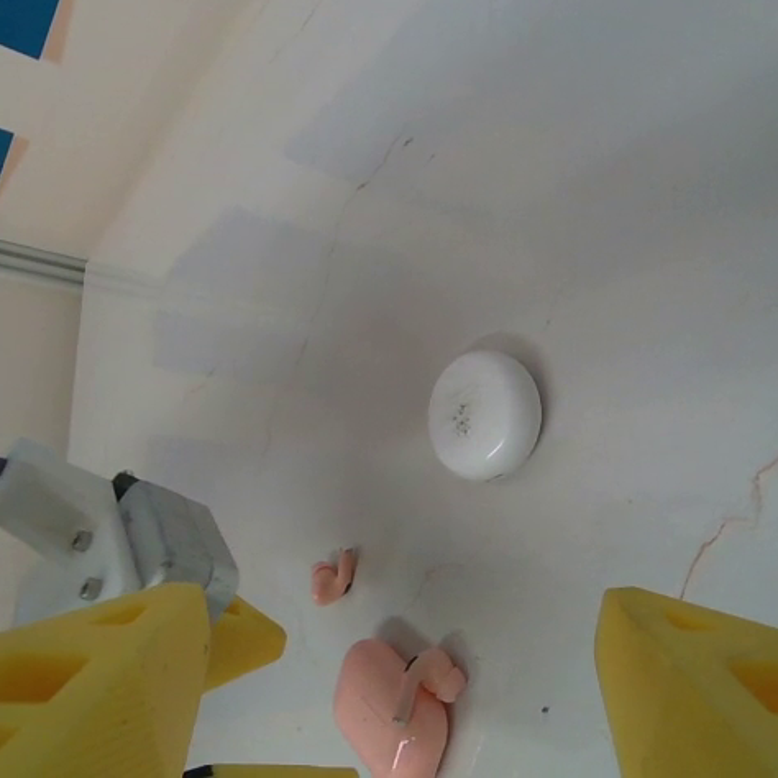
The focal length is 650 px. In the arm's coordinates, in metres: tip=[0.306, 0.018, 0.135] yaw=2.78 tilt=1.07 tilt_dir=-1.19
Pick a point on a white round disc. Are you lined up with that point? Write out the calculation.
White round disc: pixel (485, 414)
Going straight down, the gripper lands at: (765, 583)
Error right in the picture ≈ -0.079 m
Error up in the picture ≈ 0.054 m
Picture right, in the arm's axes = (cos(yaw), sin(yaw)) = (cos(2.78), sin(2.78)) = (-0.935, 0.354)
Picture up, in the arm's axes = (-sin(yaw), cos(yaw)) = (-0.354, -0.935)
Move = error right × picture right + error up × picture up = -0.079 × (-0.935, 0.354) + 0.054 × (-0.354, -0.935) = (0.055, -0.078) m
Goal = tip + move = (0.306, 0.018) + (0.055, -0.078) = (0.361, -0.060) m
Distance to move = √(0.055² + (-0.078)²) = 0.095 m
Lined up (within 0.02 m)? 0.095 ≥ 0.02, so no
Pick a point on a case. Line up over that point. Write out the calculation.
Case: pixel (394, 713)
Going straight down, the gripper lands at: (765, 583)
Error right in the picture ≈ -0.130 m
Error up in the picture ≈ -0.054 m
Picture right, in the arm's axes = (cos(yaw), sin(yaw)) = (cos(2.78), sin(2.78)) = (-0.935, 0.354)
Picture up, in the arm's axes = (-sin(yaw), cos(yaw)) = (-0.354, -0.935)
Move = error right × picture right + error up × picture up = -0.130 × (-0.935, 0.354) + (-0.054) × (-0.354, -0.935) = (0.141, 0.004) m
Goal = tip + move = (0.306, 0.018) + (0.141, 0.004) = (0.447, 0.022) m
Distance to move = √(0.141² + 0.004²) = 0.141 m
Lined up before the move (within 0.02 m)? 0.141 ≥ 0.02, so no
